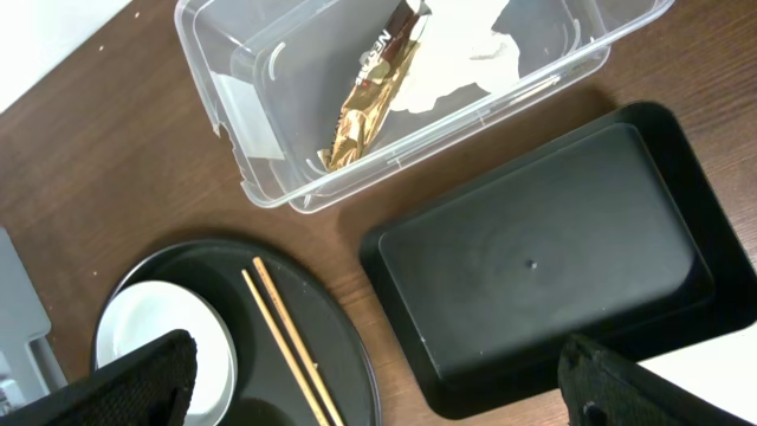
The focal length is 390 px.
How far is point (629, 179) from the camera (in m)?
0.322
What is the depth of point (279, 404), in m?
0.417
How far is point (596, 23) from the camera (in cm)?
31.7
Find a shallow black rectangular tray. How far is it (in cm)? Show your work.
Position in the image: (582, 243)
Edges: (403, 349), (717, 201)
Span in pixels = sqrt((717 - 403)^2 + (349 - 201)^2) = 347 px
True span ≈ 27.6 cm
Distance = focal length * true span / span in pixels = 390 * 27.6 / 347 = 31.0 cm
